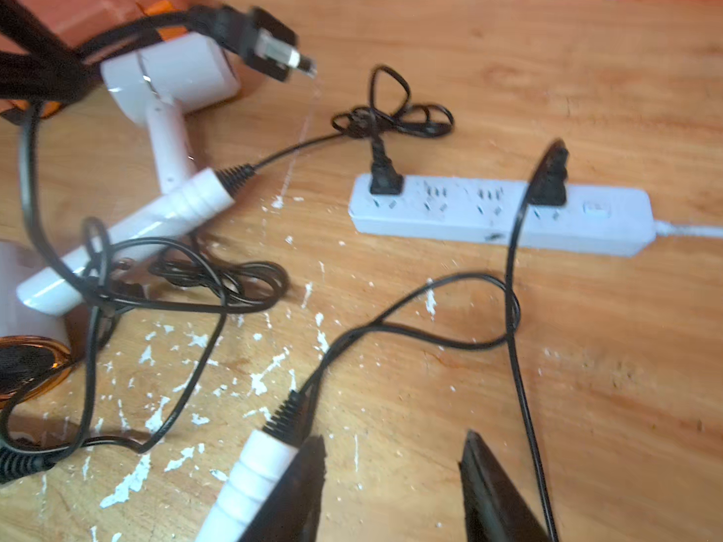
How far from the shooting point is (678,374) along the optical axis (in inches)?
7.96

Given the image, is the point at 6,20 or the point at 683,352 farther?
the point at 683,352

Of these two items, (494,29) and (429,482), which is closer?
(429,482)

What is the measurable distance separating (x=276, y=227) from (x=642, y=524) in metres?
0.329

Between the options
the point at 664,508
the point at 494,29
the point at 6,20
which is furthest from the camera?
the point at 494,29

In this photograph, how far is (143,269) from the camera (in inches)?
12.99

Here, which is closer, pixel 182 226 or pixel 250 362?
pixel 250 362

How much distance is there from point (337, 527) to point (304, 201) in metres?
0.245

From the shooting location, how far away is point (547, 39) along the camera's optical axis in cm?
36.1

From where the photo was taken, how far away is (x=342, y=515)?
215mm

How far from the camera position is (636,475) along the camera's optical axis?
7.35 inches

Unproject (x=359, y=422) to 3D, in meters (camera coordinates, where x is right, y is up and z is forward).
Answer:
(0.000, -0.098, 0.235)

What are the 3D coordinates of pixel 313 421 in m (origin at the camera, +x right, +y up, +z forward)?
(-0.032, -0.099, 0.242)

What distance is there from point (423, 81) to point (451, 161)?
11.8 centimetres

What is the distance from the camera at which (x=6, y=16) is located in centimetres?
15.1

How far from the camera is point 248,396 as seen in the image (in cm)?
26.0

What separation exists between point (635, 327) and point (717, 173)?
6.33 inches

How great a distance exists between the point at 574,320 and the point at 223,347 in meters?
0.272

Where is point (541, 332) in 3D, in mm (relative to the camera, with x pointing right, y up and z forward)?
(132, -42, 233)

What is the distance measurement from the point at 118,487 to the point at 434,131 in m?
0.371

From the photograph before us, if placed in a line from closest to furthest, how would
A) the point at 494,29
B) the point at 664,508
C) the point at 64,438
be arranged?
the point at 664,508
the point at 64,438
the point at 494,29

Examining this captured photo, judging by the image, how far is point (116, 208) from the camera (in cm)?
37.7

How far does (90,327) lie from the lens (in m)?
0.286
